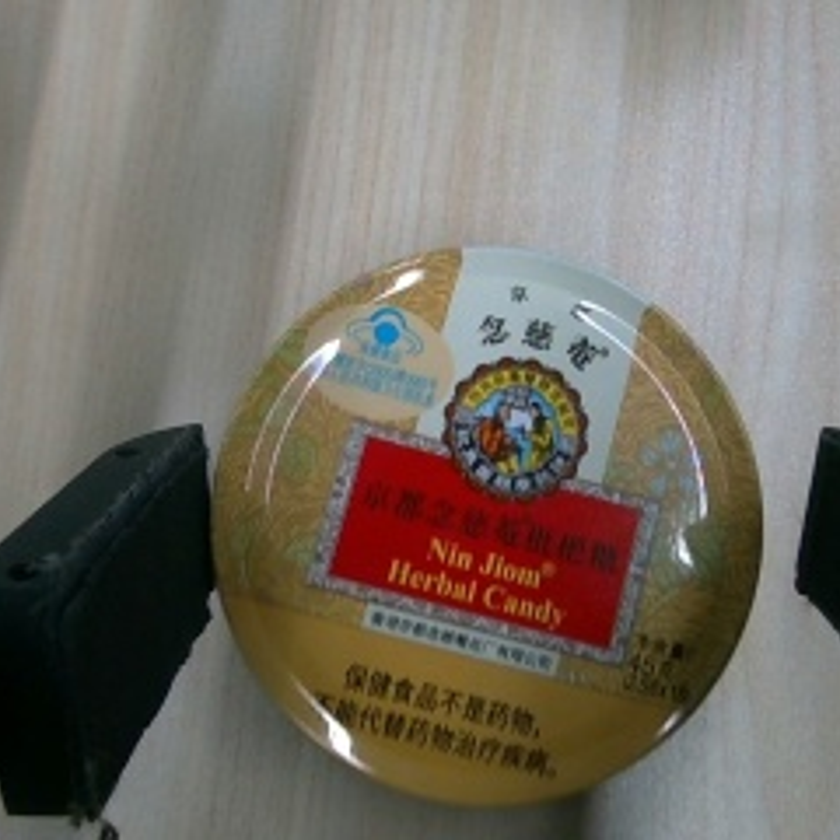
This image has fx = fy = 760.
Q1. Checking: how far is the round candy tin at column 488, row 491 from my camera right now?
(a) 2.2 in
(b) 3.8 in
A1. b

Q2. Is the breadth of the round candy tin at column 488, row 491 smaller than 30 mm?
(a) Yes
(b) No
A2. b

